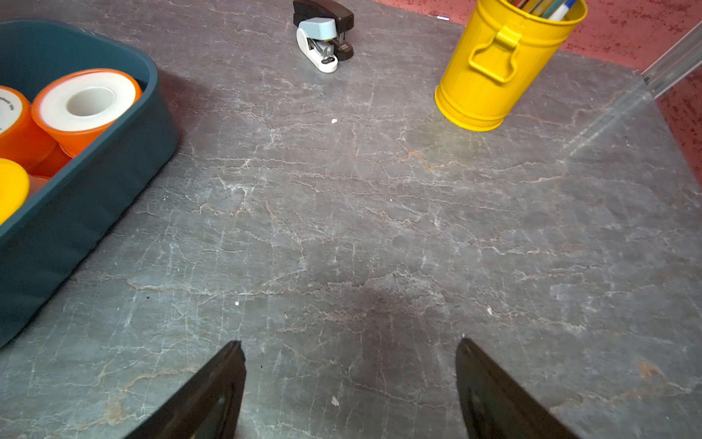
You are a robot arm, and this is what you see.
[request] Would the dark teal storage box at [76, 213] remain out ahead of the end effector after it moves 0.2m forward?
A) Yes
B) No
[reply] B) No
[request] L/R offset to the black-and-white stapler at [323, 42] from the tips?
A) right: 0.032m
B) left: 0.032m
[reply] B) left: 0.032m
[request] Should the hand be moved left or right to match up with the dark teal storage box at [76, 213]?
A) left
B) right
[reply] A) left
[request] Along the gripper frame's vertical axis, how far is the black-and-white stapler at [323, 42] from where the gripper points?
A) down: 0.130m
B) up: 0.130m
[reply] B) up: 0.130m
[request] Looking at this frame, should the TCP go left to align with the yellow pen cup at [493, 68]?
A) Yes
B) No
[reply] B) No
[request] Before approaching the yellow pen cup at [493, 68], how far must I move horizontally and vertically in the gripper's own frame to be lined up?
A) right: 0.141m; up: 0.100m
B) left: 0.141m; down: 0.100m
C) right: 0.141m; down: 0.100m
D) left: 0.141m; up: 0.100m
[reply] A) right: 0.141m; up: 0.100m
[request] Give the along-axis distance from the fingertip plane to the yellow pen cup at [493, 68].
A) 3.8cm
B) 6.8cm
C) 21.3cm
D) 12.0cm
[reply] C) 21.3cm
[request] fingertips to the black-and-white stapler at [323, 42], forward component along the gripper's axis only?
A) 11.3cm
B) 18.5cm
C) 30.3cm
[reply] C) 30.3cm
